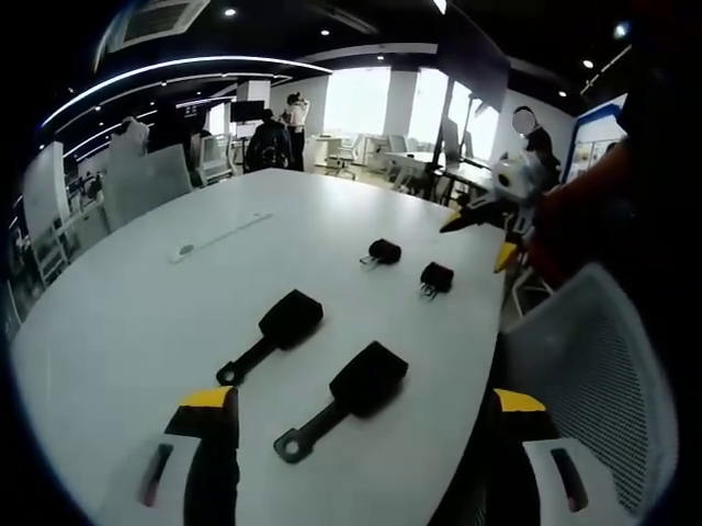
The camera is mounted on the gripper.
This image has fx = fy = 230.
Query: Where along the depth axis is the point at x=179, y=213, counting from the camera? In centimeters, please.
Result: 54.4
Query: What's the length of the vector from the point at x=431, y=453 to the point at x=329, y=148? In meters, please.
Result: 4.858
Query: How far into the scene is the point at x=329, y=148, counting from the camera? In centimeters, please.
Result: 407.4
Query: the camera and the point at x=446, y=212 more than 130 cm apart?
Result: nope
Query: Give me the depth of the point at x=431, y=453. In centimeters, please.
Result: 17.0
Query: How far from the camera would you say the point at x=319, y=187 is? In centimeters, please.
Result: 74.8
